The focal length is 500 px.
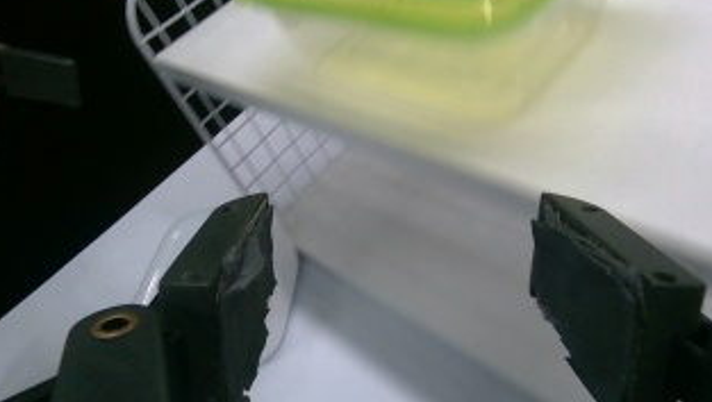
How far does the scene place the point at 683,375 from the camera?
7.0cm

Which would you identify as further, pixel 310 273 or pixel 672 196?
pixel 310 273

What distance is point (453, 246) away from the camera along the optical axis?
1.279 feet

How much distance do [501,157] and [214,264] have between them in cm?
13.3

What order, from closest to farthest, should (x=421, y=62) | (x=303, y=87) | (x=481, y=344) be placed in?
(x=421, y=62), (x=303, y=87), (x=481, y=344)

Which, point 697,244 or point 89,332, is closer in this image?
point 89,332

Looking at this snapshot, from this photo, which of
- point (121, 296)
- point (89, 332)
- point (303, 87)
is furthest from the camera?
point (121, 296)

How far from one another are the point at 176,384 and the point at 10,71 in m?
0.257

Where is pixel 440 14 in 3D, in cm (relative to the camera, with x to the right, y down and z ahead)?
(2.8, -6.2, 16.5)

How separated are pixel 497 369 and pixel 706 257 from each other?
203 millimetres

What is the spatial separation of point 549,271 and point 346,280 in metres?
0.317

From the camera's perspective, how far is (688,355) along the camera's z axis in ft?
0.225

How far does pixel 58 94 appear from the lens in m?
0.264

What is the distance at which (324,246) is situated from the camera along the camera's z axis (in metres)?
0.435

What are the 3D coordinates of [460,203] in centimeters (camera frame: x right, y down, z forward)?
(8.8, 0.2, 41.6)

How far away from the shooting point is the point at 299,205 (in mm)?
479

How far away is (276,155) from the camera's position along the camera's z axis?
56.6cm

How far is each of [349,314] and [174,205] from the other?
280 mm

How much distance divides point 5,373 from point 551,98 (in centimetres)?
53.9

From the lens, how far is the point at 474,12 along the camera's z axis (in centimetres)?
16.0

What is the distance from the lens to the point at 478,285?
14.14 inches

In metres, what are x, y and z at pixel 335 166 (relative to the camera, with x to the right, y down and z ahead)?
(-0.020, -0.034, 0.499)

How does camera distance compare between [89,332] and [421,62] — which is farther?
[421,62]
